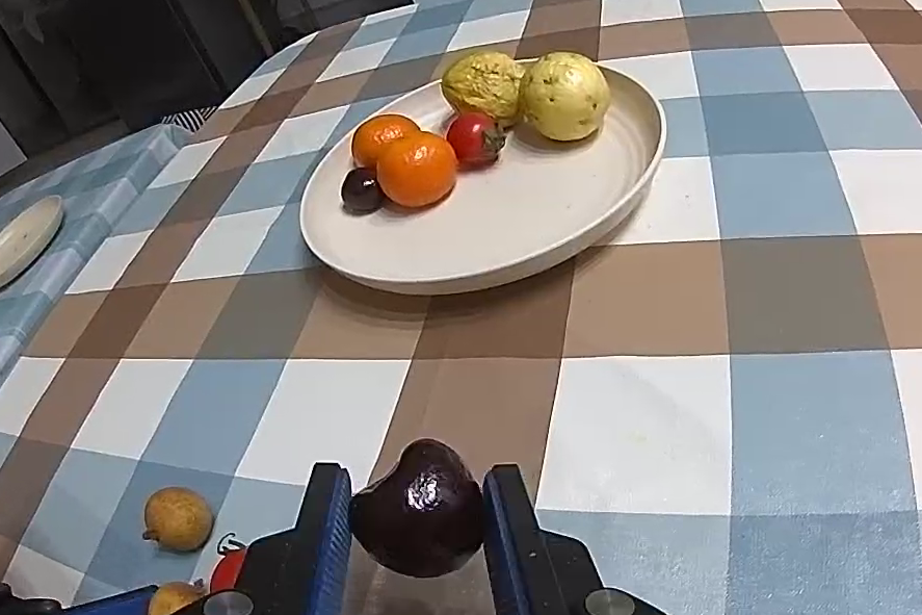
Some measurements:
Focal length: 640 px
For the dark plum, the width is 2.6 cm.
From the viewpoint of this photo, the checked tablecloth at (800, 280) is 22.4 cm away.
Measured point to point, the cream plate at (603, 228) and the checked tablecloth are 8.7 cm apart.
